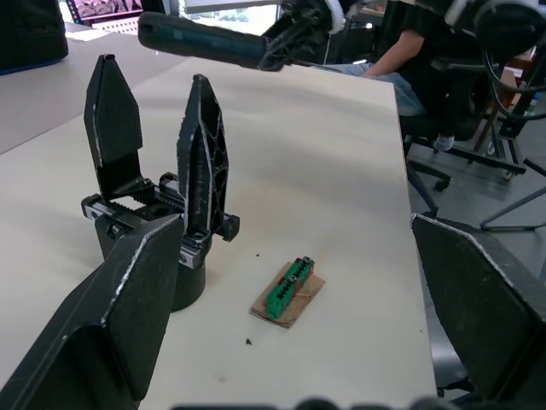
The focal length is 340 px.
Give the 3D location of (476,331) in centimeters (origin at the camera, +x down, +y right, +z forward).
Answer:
(2.9, 4.4, 7.2)

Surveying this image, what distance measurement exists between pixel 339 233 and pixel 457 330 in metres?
0.200

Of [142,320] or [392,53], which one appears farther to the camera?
[392,53]

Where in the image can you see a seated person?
(409, 51)

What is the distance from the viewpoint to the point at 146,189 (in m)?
0.195

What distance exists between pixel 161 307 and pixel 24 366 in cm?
3.2

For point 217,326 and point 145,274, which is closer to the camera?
point 145,274

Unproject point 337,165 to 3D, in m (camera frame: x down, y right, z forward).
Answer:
(-0.038, 0.070, 0.368)

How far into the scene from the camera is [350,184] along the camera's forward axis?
340 mm

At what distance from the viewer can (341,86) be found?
0.597m

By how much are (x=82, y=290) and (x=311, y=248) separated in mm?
209

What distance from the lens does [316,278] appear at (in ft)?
0.766

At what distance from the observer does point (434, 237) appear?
0.291ft

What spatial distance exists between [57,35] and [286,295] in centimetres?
53.3

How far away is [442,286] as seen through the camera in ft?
0.278

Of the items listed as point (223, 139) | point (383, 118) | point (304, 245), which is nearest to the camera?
point (223, 139)

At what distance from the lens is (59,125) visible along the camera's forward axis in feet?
1.190

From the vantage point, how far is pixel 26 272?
8.22 inches
